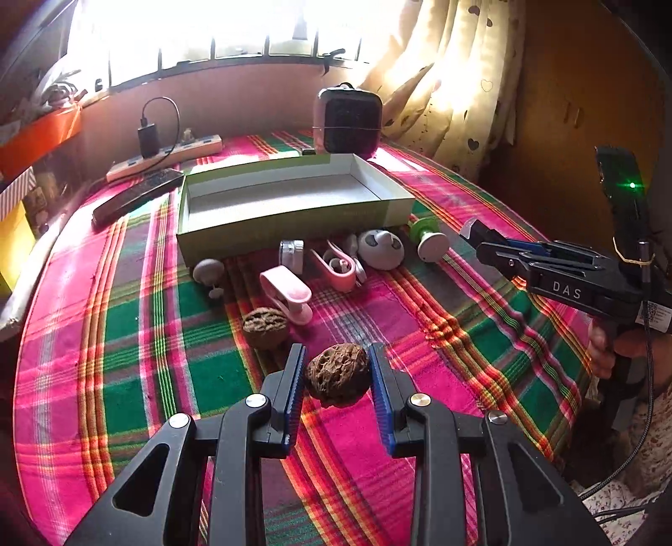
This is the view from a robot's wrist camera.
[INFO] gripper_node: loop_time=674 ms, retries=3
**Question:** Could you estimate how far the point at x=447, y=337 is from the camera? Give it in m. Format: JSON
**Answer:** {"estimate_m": 0.181}

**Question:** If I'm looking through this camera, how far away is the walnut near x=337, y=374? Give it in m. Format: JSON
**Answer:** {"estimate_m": 0.103}

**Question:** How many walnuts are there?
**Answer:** There are two walnuts.

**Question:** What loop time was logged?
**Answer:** 674 ms

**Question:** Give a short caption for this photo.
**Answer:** A gripper holds a walnut above a colourful plaid tablecloth scattered with small objects.

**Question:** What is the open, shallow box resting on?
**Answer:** It is resting on a plaid cloth covering the table.

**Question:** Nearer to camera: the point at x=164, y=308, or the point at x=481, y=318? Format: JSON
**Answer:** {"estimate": "point at x=164, y=308"}

